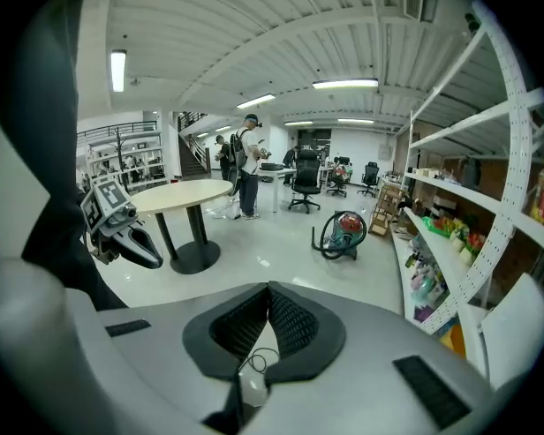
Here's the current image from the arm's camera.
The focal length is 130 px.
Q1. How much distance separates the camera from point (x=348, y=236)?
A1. 1.32 m

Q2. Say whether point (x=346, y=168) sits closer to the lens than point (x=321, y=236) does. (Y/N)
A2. N

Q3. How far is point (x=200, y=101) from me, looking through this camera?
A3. 3.02 m

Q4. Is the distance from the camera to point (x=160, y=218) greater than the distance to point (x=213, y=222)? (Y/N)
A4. N

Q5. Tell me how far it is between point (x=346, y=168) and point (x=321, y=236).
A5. 3.15 m

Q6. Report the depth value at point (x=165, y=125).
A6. 2.77 m

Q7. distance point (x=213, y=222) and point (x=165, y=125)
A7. 3.53 m

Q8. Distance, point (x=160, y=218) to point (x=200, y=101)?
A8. 4.22 m

